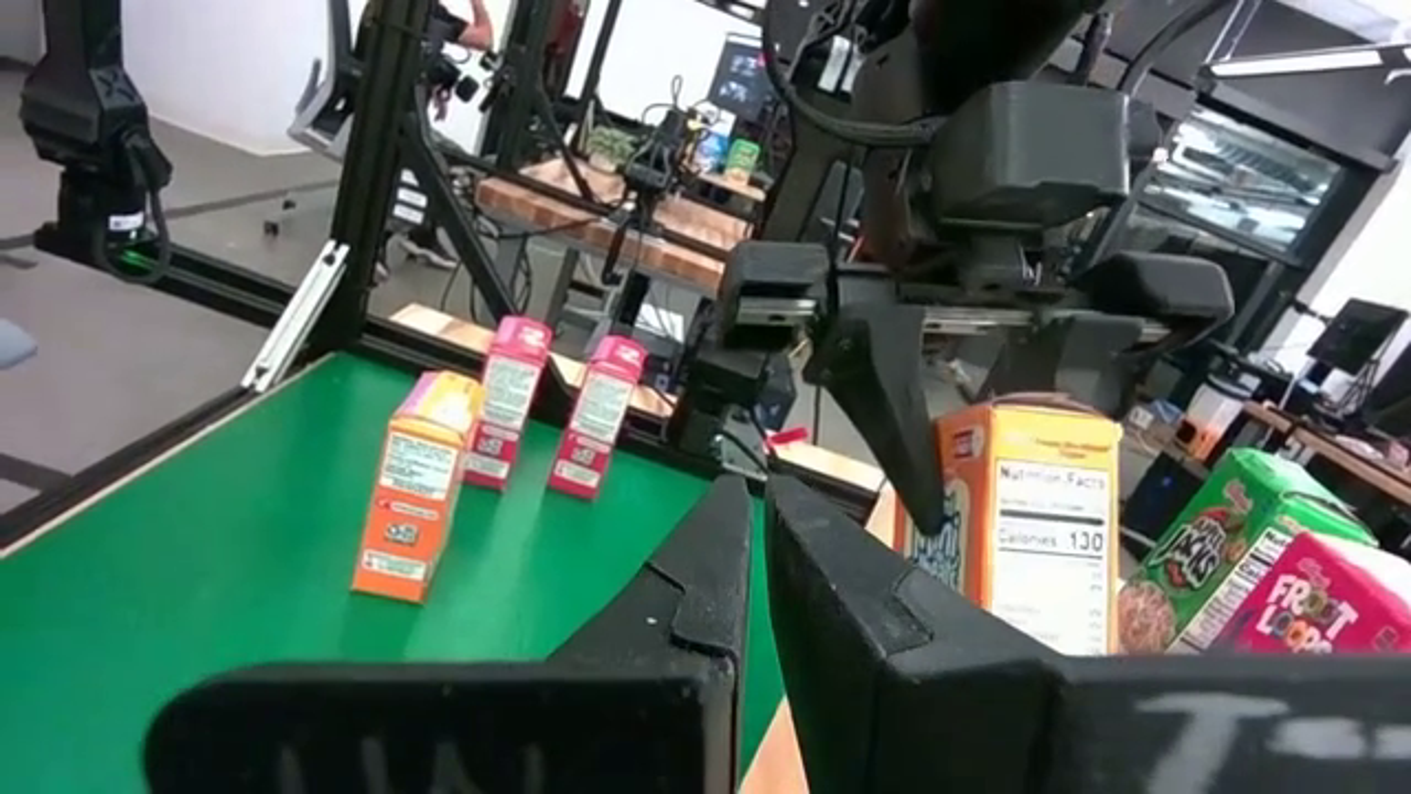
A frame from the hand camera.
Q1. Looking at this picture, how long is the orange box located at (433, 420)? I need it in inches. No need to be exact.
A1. around 5 inches

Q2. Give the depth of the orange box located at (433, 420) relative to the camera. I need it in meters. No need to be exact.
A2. around 0.40 meters

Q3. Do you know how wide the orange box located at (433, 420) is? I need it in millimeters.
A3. around 46 millimeters

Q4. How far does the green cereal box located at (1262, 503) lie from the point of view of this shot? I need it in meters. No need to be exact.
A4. around 0.32 meters

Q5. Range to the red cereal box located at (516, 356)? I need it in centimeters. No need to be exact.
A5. around 53 centimeters

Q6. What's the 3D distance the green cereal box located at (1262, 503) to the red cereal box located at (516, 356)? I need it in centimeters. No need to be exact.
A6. around 45 centimeters

